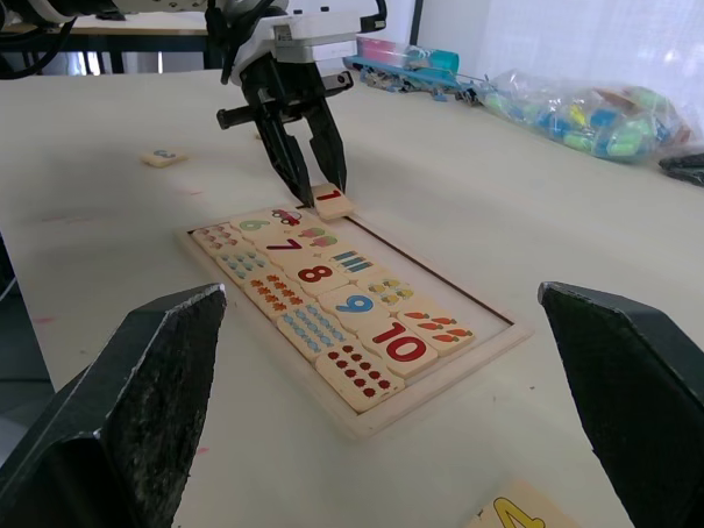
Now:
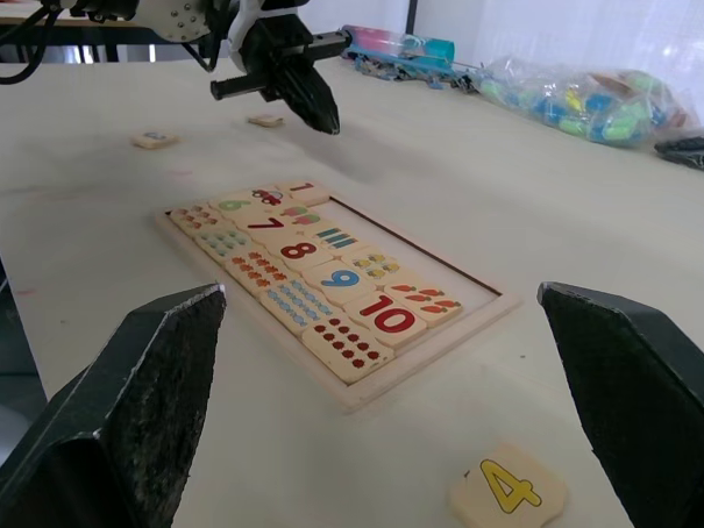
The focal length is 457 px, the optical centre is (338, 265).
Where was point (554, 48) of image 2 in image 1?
[558, 60]
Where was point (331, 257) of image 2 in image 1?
[346, 281]
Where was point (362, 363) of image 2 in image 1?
[373, 392]
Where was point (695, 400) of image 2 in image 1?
on the gripper
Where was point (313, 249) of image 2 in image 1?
[329, 273]
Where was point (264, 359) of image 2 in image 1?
[281, 390]
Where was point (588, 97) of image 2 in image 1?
[593, 112]
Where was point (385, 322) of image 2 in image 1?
[397, 351]
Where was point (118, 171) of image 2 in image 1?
[130, 191]
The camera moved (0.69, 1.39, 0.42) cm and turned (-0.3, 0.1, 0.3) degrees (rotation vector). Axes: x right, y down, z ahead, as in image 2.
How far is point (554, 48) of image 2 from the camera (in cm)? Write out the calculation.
Same point in image 1: (558, 60)
Lens distortion: small
Without the rotation = (558, 60) rotated by (0.3, -0.1, -0.3) degrees = (556, 56)
Parallax in y = 56 - 48 = 8 px, too small to triangulate
Depth ~ 85.9 cm
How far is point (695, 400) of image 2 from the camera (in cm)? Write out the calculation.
Same point in image 1: it moves with the camera, so can't triangulate
Depth ~ 5.8 cm
